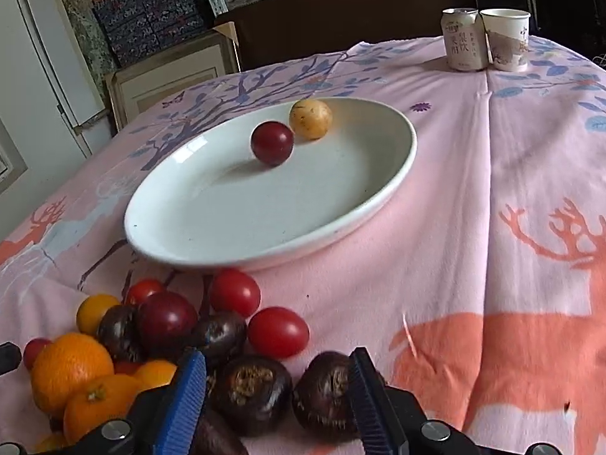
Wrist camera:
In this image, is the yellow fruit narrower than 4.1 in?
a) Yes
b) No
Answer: a
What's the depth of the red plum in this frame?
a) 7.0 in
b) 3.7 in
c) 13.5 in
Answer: c
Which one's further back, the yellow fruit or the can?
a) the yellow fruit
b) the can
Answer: b
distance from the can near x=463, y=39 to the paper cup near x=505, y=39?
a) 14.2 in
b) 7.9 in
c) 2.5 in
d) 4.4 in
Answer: c
